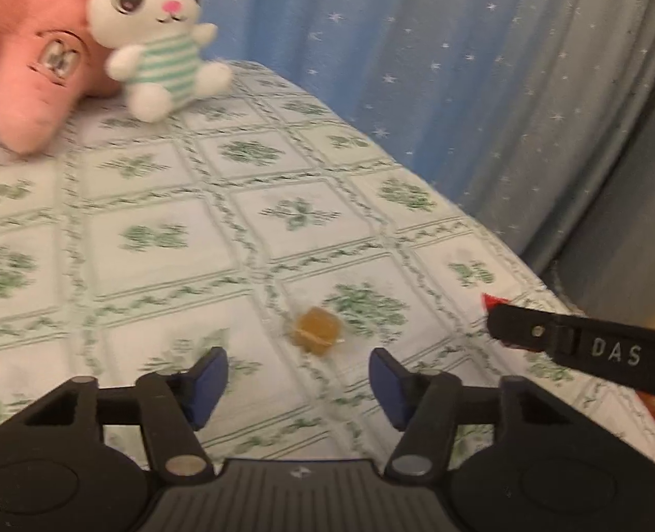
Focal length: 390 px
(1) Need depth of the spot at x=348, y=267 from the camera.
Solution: 24.4 cm
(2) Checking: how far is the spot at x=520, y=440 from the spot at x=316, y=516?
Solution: 4.2 cm
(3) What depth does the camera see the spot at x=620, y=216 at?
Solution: 83.1 cm
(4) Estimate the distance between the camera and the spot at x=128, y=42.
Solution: 26.0 cm
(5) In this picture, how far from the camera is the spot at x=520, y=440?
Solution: 6.4 cm
